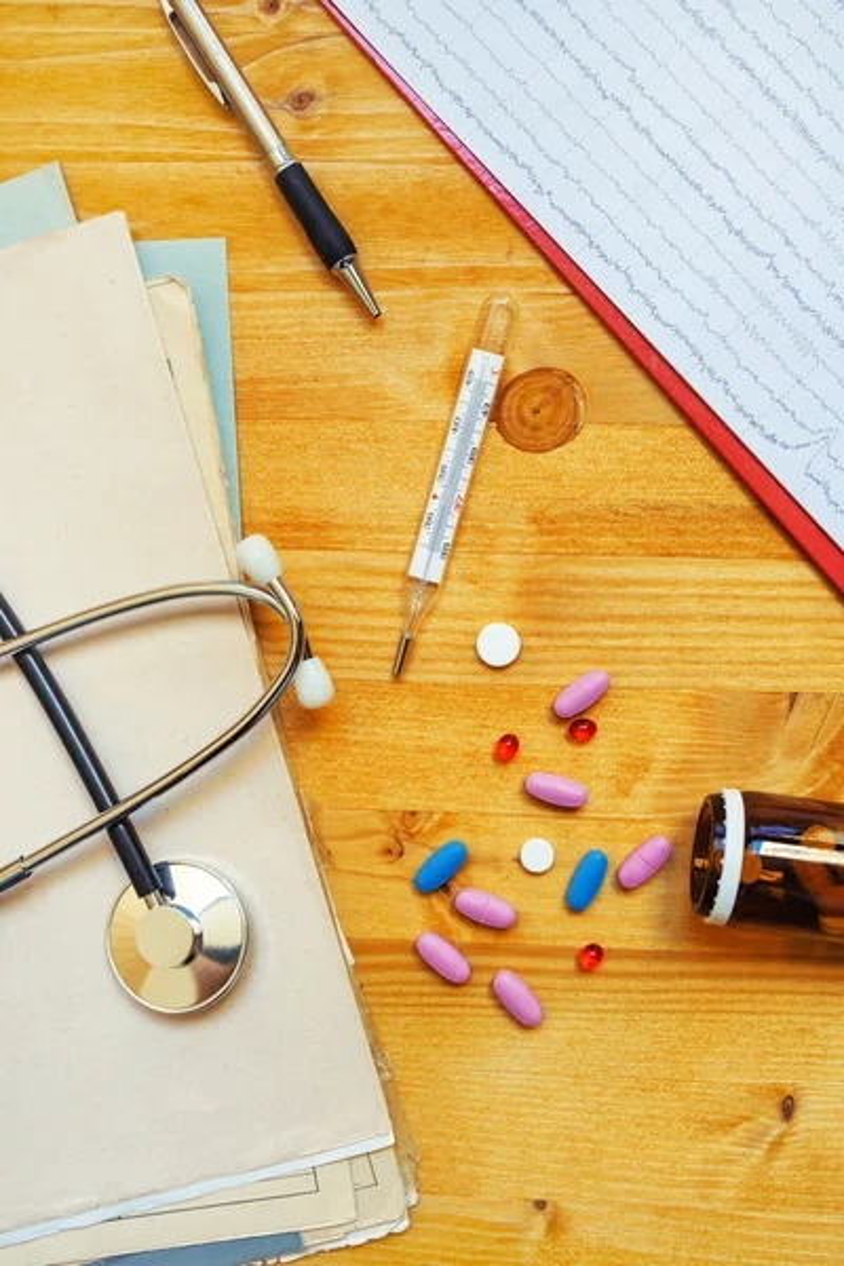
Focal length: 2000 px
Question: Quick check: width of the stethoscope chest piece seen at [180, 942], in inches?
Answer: 1.8 in or so.

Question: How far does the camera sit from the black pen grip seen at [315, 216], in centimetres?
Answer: 61.3 cm.

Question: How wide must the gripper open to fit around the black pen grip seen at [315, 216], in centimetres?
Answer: Looks like 1.0 cm.

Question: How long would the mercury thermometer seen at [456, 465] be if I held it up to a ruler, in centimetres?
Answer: 12.2 cm.

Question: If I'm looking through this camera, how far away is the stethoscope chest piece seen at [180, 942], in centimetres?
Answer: Roughly 58.9 cm.

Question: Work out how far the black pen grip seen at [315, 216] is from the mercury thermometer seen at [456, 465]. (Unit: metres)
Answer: 0.088 m or so.

